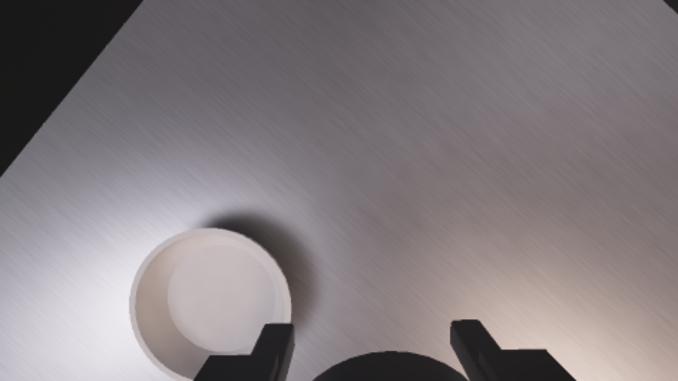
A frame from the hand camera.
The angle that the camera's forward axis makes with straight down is 4°.
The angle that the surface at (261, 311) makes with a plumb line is 90°.
